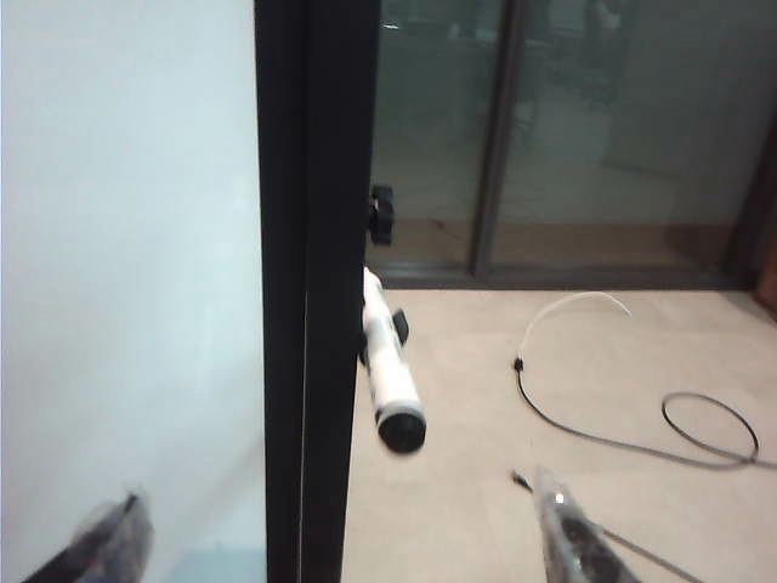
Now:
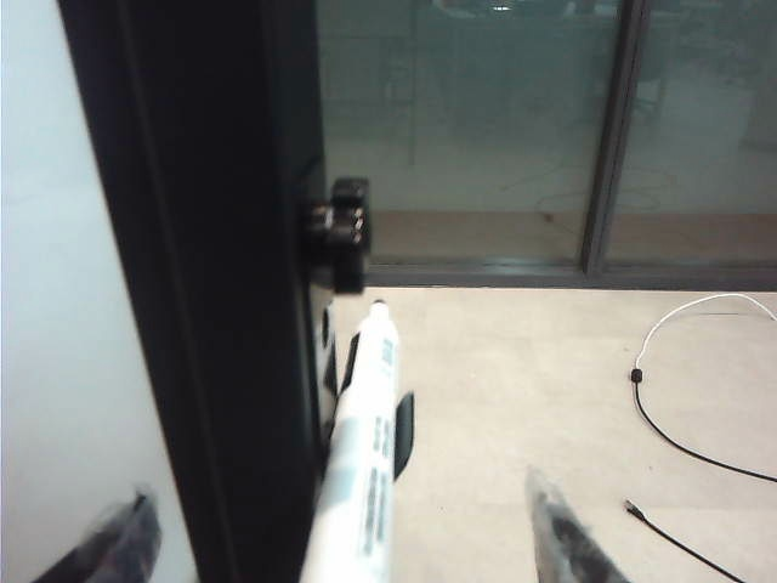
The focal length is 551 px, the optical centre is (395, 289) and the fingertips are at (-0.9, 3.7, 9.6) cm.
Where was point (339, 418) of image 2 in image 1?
[366, 318]
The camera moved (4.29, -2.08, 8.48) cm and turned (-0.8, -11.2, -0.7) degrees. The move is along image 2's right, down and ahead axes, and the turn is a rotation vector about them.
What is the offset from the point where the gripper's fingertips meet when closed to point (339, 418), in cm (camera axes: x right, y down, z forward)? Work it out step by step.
Match in image 1: (366, 318)
Lens distortion: small
Without the rotation = (366, 318) rotated by (0.8, 11.2, 0.7) degrees = (474, 311)
Shift in x = 474 - 339 = 135 px
Pixels from centre = 474 - 395 = 79 px
Depth = (focal length · move right - pixels from centre · move ahead) / shift = (551 · 4.29 - 79 · 8.48) / 135 = (2363.79 - 669.92) / 135 = 1693.87 / 135 = 12.5 cm
Right of the camera = (x - centre x) · depth / focal length = (339 - 395) · 12.5 / 551 = -1.3 cm
Down from the camera = (y - centre y) · depth / focal length = (418 - 289) · 12.5 / 551 = 2.9 cm
Offset = (right, down, depth) - fingertips = (-1.3, 2.9, 12.5) - (-0.9, 3.7, 9.6) = (-0.4, -0.8, 2.9) cm
Between the fingers? no
